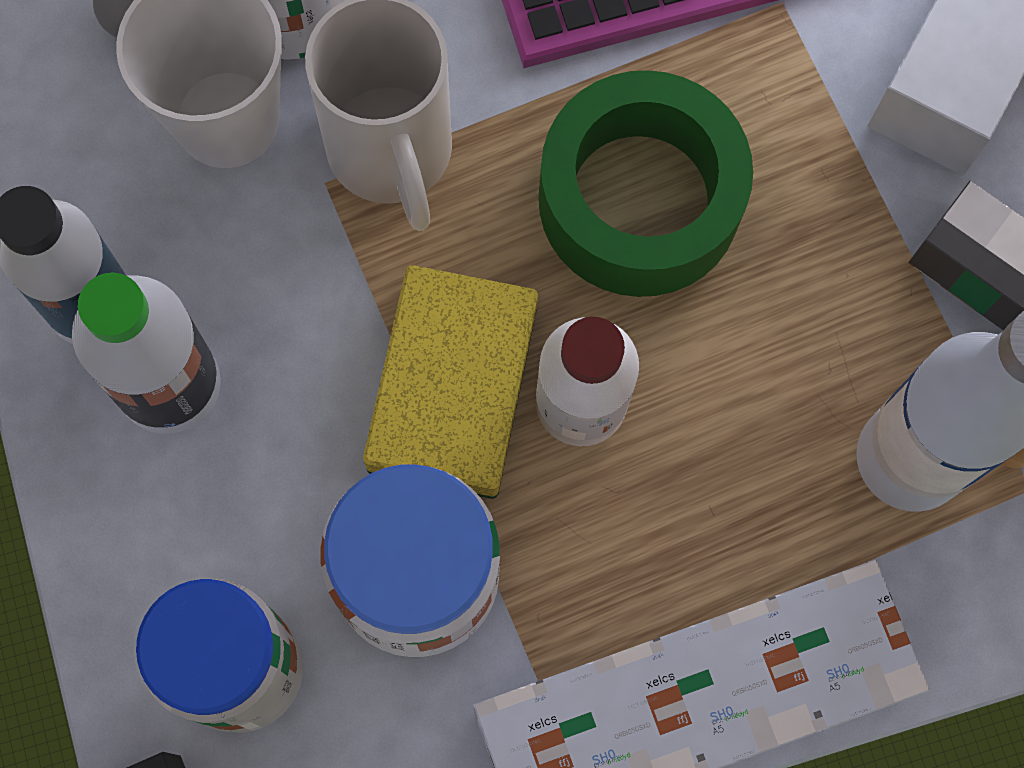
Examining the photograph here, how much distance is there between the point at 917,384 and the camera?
31.40 inches

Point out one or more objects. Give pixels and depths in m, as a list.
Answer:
- bottle (145,352): 0.813 m
- box (717,685): 0.829 m

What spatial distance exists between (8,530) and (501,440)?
103.2 centimetres

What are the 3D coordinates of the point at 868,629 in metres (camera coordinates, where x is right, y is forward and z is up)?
(0.173, 0.837, -0.119)

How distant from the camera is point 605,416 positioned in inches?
34.04

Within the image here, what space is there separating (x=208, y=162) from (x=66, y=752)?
957mm

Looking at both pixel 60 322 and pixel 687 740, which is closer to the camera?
pixel 687 740

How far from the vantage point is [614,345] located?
2.708ft

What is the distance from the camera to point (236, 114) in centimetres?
87.3

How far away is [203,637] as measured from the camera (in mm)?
775

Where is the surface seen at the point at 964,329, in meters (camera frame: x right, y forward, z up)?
(0.248, 0.946, 0.030)

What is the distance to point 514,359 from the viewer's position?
2.973 ft

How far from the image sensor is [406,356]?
90.6 cm

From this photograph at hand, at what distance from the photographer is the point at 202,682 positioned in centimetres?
77.0

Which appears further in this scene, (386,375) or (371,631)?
(386,375)

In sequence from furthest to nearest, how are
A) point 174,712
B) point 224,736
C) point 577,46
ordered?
point 577,46 → point 224,736 → point 174,712

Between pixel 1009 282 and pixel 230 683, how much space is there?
1.485 feet

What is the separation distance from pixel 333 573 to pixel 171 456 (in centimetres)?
15.8
